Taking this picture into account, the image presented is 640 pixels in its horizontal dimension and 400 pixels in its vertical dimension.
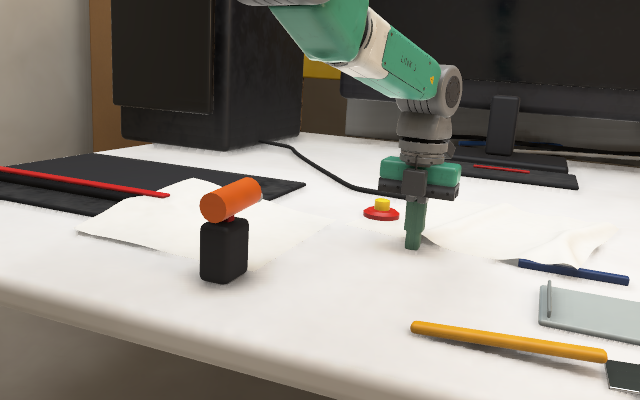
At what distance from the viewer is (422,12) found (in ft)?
5.884

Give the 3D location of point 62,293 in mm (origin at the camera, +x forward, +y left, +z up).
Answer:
(622, 282, -103)

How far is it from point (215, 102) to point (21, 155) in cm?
135.0

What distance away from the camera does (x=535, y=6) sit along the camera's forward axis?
5.486 feet

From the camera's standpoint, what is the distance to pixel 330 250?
2.691ft

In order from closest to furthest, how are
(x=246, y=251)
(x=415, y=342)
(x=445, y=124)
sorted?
1. (x=415, y=342)
2. (x=246, y=251)
3. (x=445, y=124)

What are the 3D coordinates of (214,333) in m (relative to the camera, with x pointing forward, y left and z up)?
(0.554, 0.103, -0.130)

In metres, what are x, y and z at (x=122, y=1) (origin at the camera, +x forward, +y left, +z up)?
(1.611, 0.561, 0.564)

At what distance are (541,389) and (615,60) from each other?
4.687 ft

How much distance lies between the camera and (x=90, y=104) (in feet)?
9.307

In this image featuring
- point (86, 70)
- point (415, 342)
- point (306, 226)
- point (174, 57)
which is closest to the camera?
point (415, 342)

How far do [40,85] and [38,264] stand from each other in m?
2.142

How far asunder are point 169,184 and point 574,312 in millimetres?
721

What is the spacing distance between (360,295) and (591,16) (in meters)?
1.365

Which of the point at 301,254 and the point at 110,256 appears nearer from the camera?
the point at 110,256

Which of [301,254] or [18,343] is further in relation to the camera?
[18,343]

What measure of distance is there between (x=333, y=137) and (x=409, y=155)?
4.589ft

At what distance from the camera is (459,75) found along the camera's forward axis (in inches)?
31.04

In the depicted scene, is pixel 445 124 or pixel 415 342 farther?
pixel 445 124

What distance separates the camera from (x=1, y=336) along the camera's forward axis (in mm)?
2014

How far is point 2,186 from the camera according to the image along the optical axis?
1.039m

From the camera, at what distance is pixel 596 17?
5.314 ft

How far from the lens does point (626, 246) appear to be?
3.079ft
